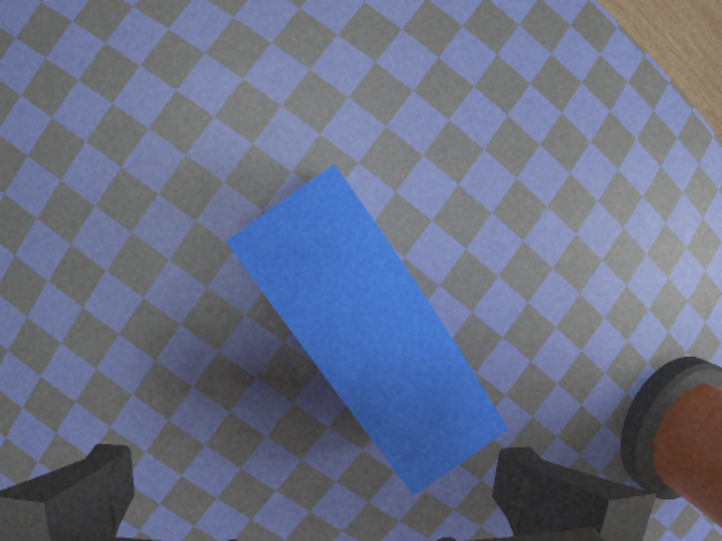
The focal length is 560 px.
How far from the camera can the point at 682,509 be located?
1.079 ft

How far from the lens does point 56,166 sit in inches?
9.62

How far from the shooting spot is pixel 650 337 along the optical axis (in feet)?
1.00

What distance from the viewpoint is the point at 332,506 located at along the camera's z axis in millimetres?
286

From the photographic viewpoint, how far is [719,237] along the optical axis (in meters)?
0.31

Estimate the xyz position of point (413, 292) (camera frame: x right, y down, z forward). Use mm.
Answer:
(20, 8, 213)

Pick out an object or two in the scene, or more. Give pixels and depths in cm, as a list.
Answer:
- block [369,329]: 21.2 cm

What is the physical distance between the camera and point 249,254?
202mm

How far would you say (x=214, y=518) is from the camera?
0.28m

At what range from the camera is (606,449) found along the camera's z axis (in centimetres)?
31.0

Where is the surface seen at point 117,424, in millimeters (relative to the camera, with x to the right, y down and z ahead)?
(-125, 80, 263)
